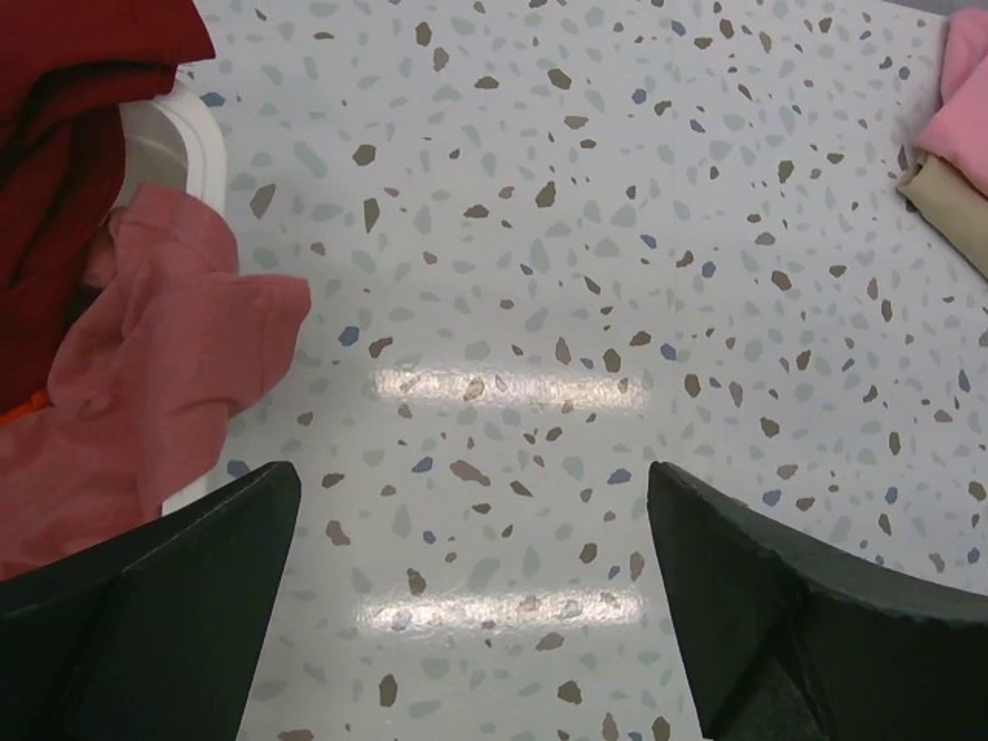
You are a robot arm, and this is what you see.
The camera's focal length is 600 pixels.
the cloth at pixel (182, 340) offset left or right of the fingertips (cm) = left 12.4
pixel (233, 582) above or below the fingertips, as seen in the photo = below
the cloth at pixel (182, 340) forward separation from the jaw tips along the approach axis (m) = 0.096
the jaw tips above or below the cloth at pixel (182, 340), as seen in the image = below
